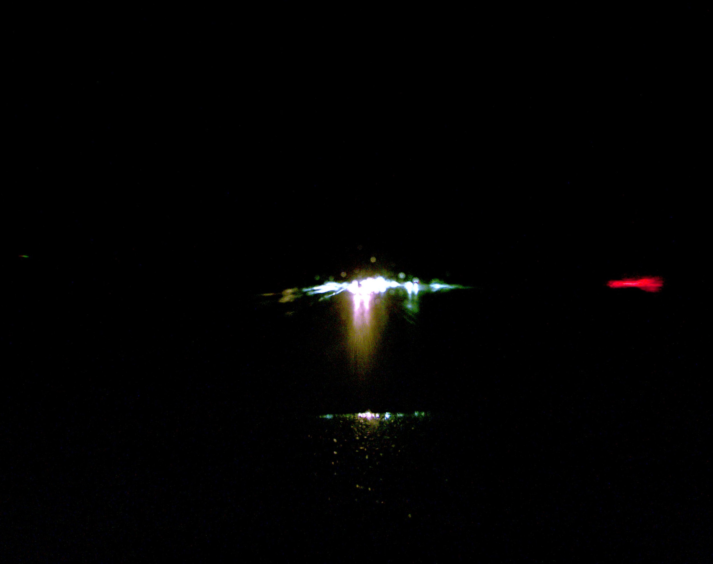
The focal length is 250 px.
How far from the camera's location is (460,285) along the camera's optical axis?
36434mm

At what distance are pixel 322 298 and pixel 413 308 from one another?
17.8 meters

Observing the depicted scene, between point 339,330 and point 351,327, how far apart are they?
0.66 m

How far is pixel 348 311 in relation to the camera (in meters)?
14.6

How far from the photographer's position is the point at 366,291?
36.2 meters

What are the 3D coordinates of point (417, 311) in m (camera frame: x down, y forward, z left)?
(1.42, 13.27, -3.14)

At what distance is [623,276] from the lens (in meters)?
25.6

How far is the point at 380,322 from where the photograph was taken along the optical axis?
10.4 meters

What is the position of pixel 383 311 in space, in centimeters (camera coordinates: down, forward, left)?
(149, 1386, -139)

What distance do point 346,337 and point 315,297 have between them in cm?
1822

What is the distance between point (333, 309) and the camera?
15.7 meters

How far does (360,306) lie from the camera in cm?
1736

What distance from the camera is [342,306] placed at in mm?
17409

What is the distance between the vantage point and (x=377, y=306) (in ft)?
55.5

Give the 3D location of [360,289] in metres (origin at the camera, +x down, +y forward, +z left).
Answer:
(0.63, 33.99, -0.39)
